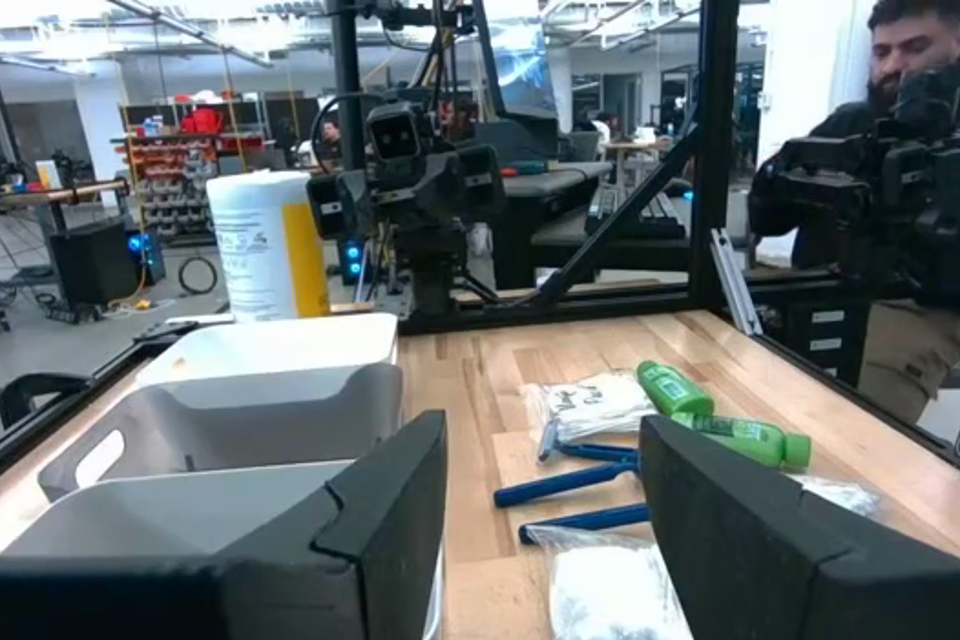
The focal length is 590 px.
lateral offset of the green bottle at x=760, y=440 from the gripper fingers?
Options: left: 6.3 inches | right: 6.3 inches
right: 6.3 inches
how far up or down should you move the gripper, in its own frame, to line up on the green bottle at x=760, y=440?
Options: down: 5.3 inches | up: 5.3 inches
down: 5.3 inches
In the direction the gripper is pointing, how far off is the green bottle at x=760, y=440?
Options: 4.7 inches | 9.1 inches
9.1 inches
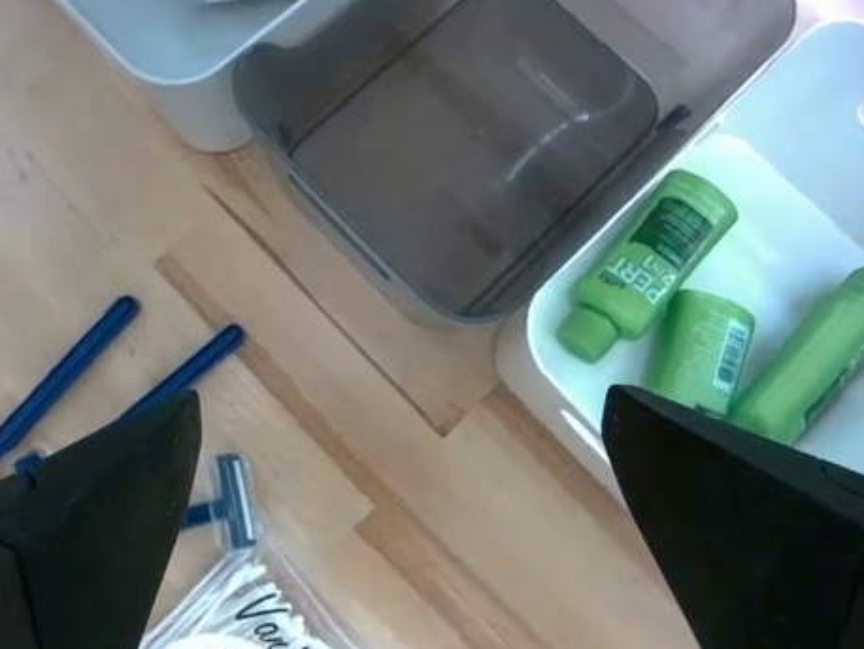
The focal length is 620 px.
lateral offset of the white bin at x=842, y=208 from the gripper fingers?
Options: left: 8.7 inches | right: 8.7 inches
right: 8.7 inches
how far up or down should you move the gripper, in its own frame, to line up on the grey bin at x=481, y=106?
Options: down: 1.8 inches | up: 1.8 inches
up: 1.8 inches
In the direction the gripper is pointing, how far off is the grey bin at x=481, y=106?
Options: 9.2 inches | 13.4 inches | 28.4 inches | 19.5 inches
9.2 inches
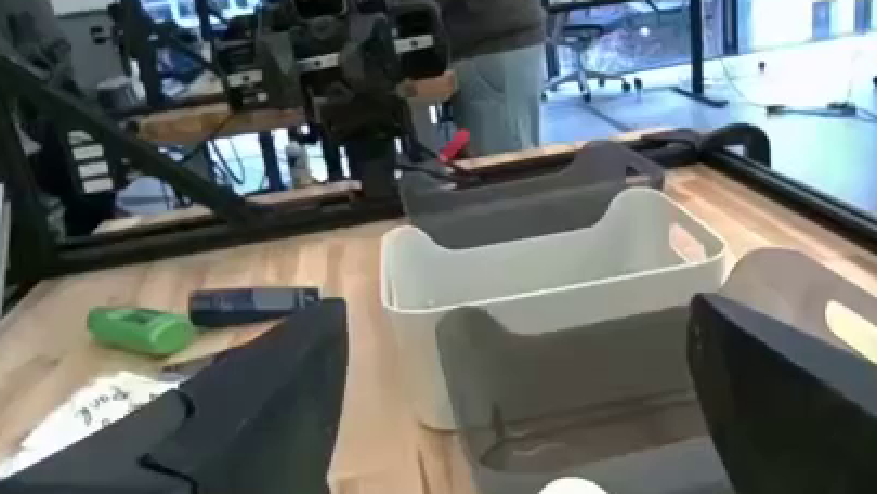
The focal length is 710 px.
lateral offset of the white bin at x=572, y=295 from the gripper fingers?
Options: right: 1.7 inches | left: 1.7 inches
right: 1.7 inches
In the direction the gripper is pointing, how far off is the white bin at x=572, y=295?
Options: 18.6 inches | 4.6 inches | 9.2 inches | 2.3 inches
9.2 inches
